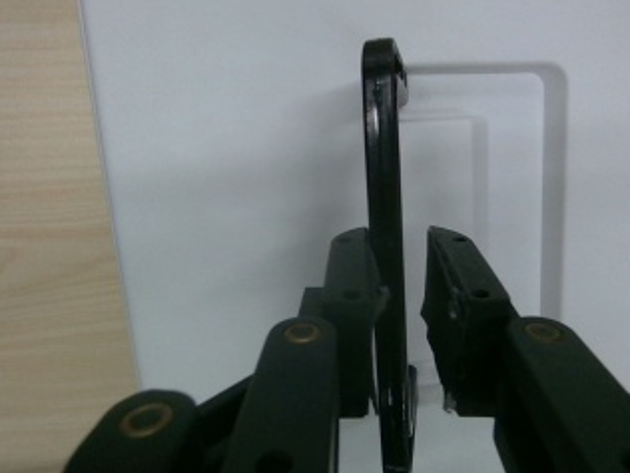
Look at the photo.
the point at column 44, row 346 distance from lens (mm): 285
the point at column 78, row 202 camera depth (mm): 269
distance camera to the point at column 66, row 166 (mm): 264
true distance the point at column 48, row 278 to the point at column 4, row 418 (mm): 99
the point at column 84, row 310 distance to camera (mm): 281
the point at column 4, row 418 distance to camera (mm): 294
